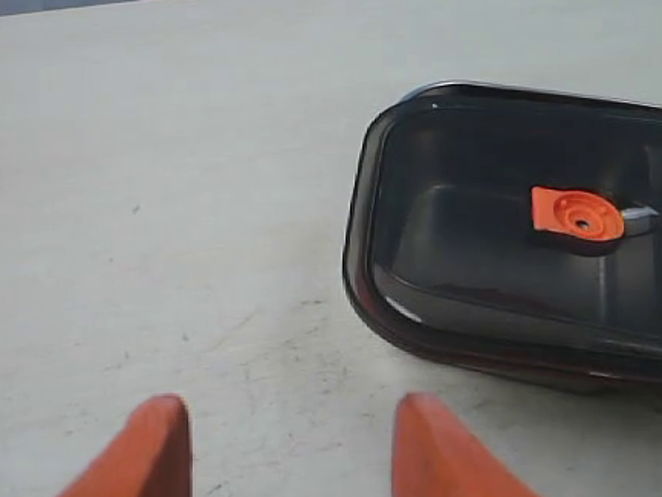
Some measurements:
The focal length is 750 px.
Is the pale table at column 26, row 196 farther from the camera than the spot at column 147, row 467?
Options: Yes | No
Yes

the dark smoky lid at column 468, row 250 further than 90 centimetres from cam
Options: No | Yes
No

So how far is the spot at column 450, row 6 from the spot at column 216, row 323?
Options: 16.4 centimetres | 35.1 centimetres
35.1 centimetres

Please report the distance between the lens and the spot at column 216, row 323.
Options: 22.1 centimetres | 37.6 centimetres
37.6 centimetres

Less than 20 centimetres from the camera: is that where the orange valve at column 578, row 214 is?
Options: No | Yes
No

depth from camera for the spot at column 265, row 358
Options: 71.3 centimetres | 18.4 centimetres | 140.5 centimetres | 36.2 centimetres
36.2 centimetres

